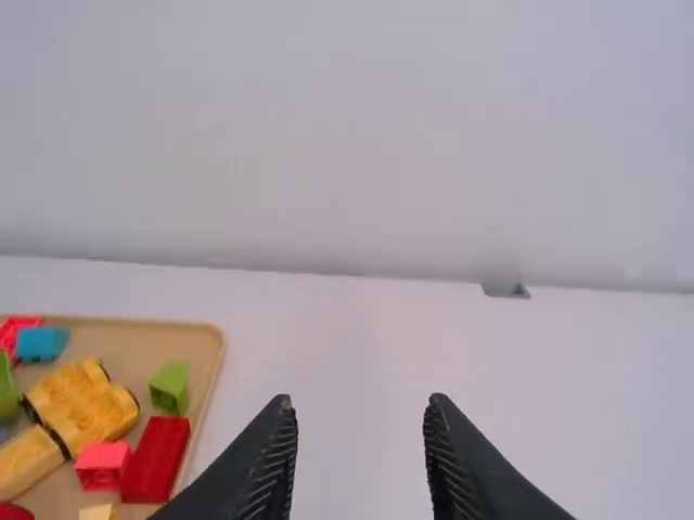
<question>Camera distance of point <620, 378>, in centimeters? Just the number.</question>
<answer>47.2</answer>
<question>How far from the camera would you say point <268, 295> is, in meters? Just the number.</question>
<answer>0.543</answer>
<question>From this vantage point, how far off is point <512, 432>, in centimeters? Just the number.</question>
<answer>39.9</answer>
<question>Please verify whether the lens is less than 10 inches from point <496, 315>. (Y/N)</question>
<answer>N</answer>
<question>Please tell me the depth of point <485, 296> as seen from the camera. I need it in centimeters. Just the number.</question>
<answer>58.5</answer>
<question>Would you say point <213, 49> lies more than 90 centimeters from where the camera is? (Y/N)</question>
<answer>N</answer>
